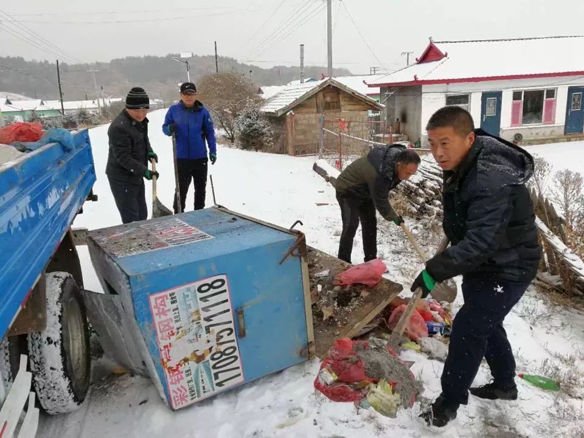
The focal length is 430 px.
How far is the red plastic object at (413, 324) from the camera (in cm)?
332.2
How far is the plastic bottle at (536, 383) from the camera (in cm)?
287.3
